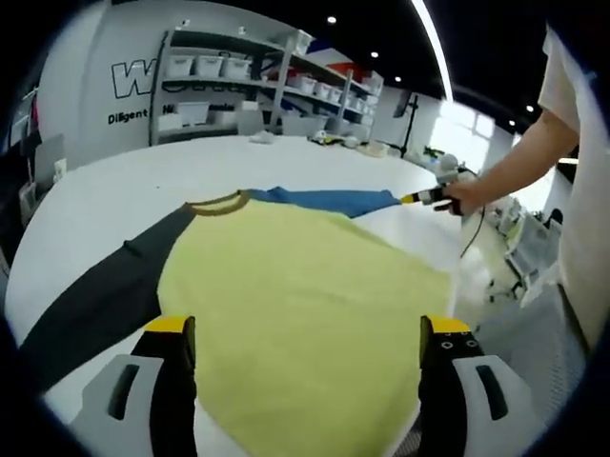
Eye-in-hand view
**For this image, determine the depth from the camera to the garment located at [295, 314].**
Roughly 198 mm from the viewpoint.

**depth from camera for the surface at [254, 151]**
Roughly 767 mm from the viewpoint.

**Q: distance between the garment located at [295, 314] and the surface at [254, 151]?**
Around 727 mm.

